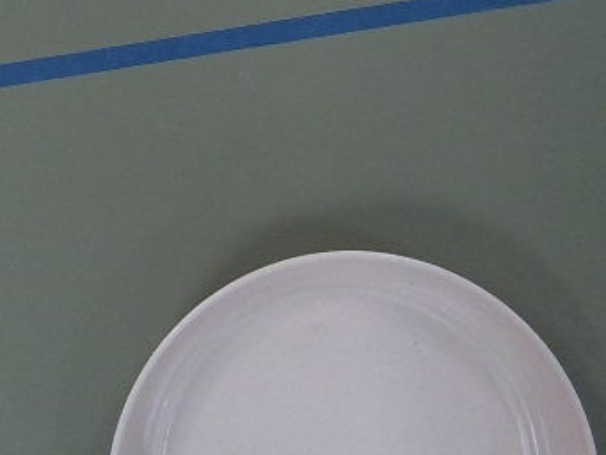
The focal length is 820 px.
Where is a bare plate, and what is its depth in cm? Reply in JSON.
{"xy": [352, 415], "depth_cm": 35.3}
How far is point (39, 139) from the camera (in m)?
0.362
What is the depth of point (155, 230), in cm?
36.1
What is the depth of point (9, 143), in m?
0.362
